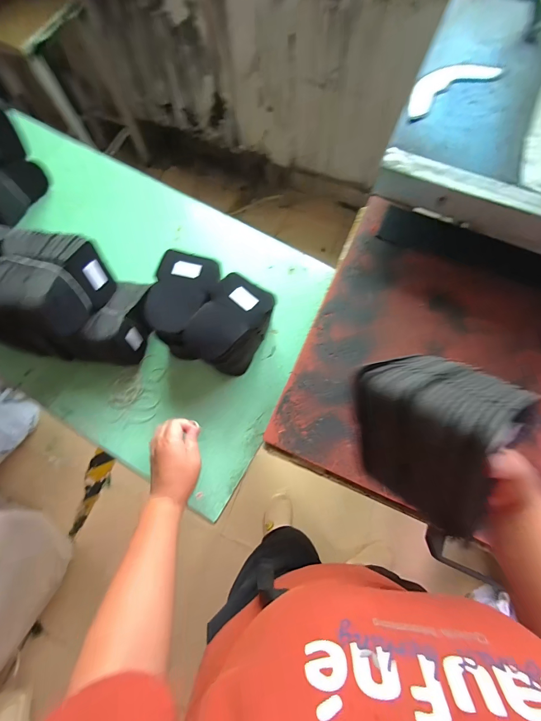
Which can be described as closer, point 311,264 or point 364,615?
point 364,615

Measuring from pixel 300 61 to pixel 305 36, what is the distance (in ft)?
0.225

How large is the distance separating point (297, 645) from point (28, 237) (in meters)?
0.590

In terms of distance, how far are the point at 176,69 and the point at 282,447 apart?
64.06 inches

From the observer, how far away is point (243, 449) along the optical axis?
55.0 cm

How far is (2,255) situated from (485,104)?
774mm

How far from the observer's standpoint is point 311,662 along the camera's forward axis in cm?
20.3

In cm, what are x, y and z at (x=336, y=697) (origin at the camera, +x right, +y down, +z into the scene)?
(3.9, 19.9, 18.5)

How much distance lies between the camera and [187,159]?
1.548 m

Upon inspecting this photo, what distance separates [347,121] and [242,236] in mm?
885

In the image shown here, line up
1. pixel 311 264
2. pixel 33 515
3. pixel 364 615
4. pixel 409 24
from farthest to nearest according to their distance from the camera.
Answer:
pixel 33 515 → pixel 409 24 → pixel 311 264 → pixel 364 615

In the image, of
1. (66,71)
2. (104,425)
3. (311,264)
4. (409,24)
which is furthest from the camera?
(66,71)

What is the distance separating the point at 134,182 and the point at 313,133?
93.3cm

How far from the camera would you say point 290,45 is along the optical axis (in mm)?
1069

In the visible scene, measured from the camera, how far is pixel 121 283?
22.36 inches

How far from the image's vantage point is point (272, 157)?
1.479 meters

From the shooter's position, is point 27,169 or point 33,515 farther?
point 33,515

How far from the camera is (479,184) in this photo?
0.451 metres

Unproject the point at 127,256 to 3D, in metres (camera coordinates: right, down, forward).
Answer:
(-0.302, -0.220, 0.660)

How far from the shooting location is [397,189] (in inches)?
19.26

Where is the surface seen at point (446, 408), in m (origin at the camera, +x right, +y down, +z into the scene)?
(0.140, 0.038, 0.249)

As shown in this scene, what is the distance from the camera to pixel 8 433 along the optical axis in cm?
119.3

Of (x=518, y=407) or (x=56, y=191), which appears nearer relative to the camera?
(x=518, y=407)
